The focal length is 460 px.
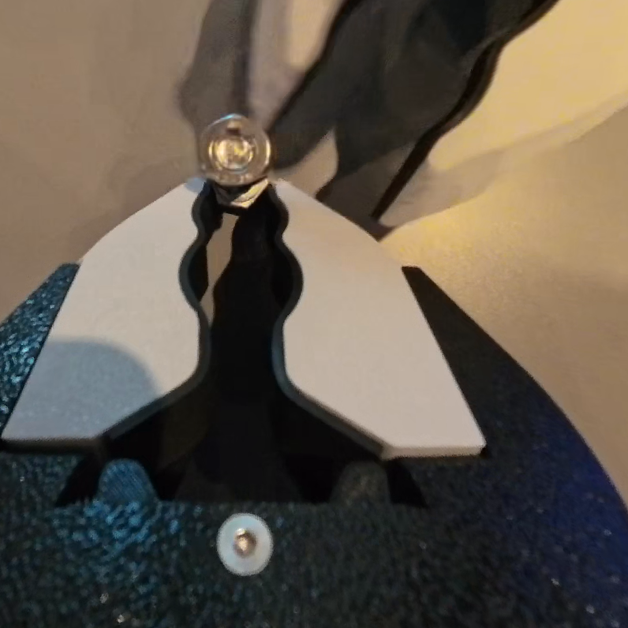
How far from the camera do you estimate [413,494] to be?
0.069m

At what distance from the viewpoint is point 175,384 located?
0.072 m

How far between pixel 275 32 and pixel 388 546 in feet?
0.306

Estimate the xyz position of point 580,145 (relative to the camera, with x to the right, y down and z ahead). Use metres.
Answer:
(0.085, -0.057, 0.159)

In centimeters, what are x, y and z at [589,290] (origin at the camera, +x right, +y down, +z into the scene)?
(8.2, -1.0, 15.9)

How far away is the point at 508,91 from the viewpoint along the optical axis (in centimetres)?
9.0

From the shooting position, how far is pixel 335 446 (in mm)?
75

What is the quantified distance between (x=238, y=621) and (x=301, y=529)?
0.034ft

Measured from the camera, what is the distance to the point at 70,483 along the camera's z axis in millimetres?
60

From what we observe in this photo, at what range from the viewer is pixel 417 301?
9.2 centimetres

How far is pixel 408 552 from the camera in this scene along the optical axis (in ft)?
0.188

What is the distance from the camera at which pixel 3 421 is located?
0.208ft

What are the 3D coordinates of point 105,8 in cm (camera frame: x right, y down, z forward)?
(-7.1, -10.4, 13.4)

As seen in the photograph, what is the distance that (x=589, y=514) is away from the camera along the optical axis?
0.068 meters
